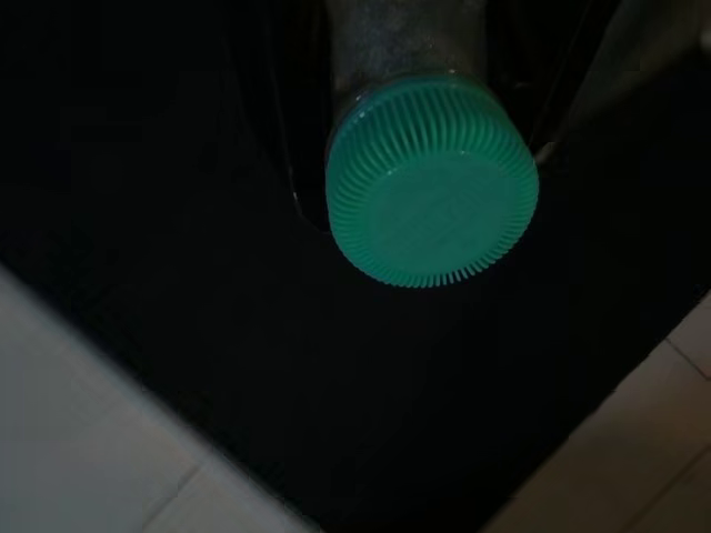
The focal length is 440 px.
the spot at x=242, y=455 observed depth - 21 in.
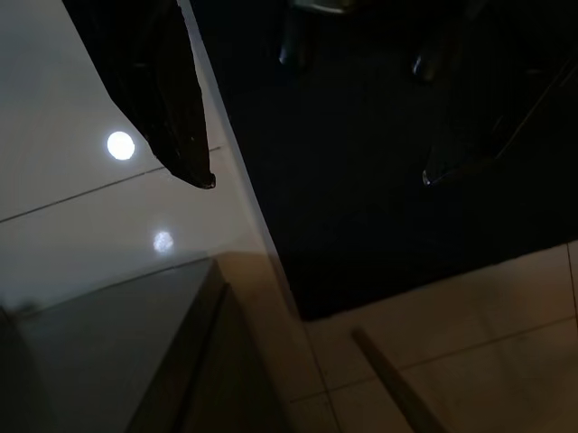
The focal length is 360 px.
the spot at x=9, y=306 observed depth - 26 in.
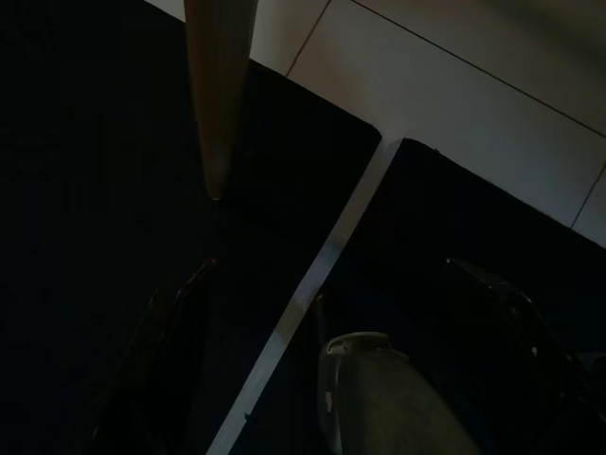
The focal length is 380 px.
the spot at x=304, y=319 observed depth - 21 in.
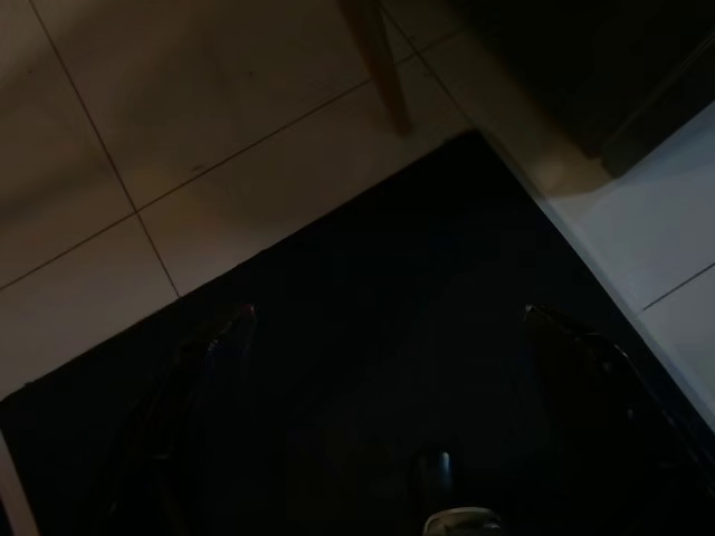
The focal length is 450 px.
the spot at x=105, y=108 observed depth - 30 in.
